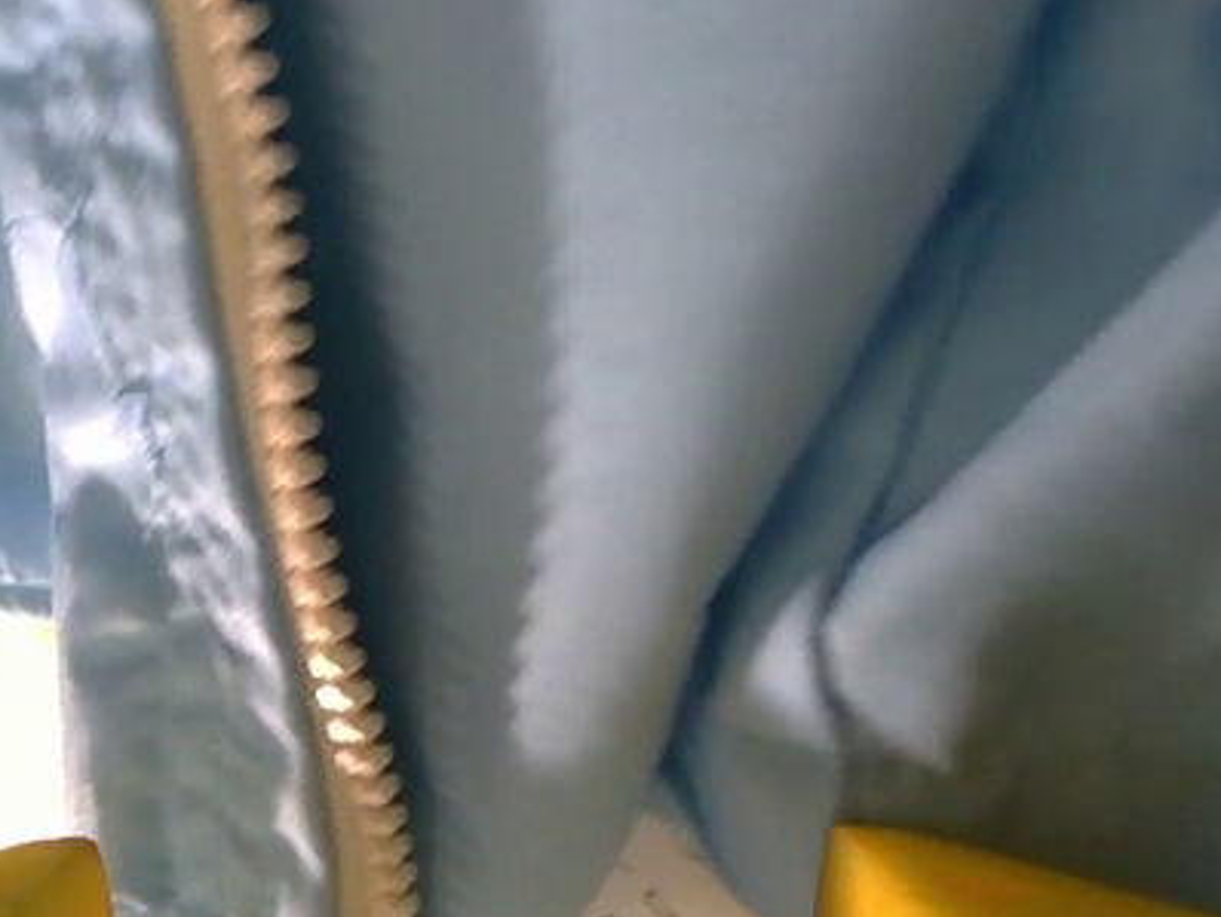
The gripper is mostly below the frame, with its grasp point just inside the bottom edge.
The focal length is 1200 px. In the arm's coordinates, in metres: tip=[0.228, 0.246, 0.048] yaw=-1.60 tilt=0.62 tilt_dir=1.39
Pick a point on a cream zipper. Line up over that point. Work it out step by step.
Cream zipper: pixel (265, 283)
Going straight down, the gripper lands at: (544, 809)
Offset right in the image ≈ -0.022 m
Offset up in the image ≈ 0.044 m
Image right, in the arm's axes = (cos(yaw), sin(yaw)) = (cos(-1.60), sin(-1.60)) = (-0.029, -1.000)
Image up, in the arm's axes = (-sin(yaw), cos(yaw)) = (1.000, -0.029)
Move = offset right × image right + offset up × image up = -0.022 × (-0.029, -1.000) + 0.044 × (1.000, -0.029) = (0.045, 0.021) m
New position = tip + move = (0.228, 0.246) + (0.045, 0.021) = (0.273, 0.267) m
Distance to move = √(0.045² + 0.021²) = 0.050 m
Lined up before moving (within 0.02 m)? 0.050 ≥ 0.02, so no
